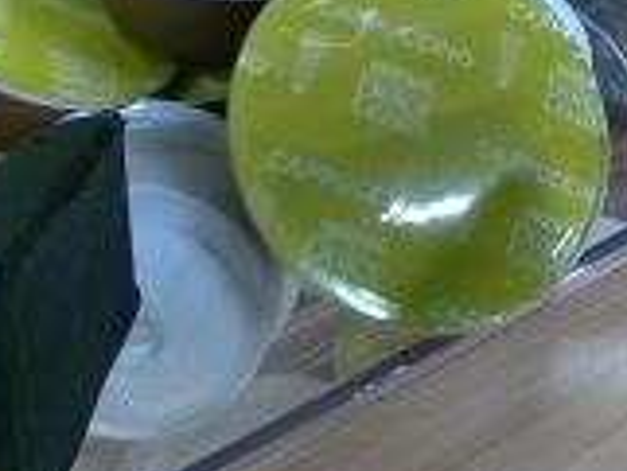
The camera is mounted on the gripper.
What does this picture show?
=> It shows a close-up of coffee capsules, one with a shiny yellow-green lid, beside a dark gripper finger and above a wood-grain surface.
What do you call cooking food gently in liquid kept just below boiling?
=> Simmering
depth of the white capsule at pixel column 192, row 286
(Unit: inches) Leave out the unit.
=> 4.4
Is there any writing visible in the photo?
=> Yes, there is pale printed writing in view.
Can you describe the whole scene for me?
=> Several coffee capsules sit together in what looks like a clear container on a wood-grain surface. One capsule with a shiny yellow-green printed lid faces the camera, and a white one lies next to it. A dark gripper finger reaches in from the left.
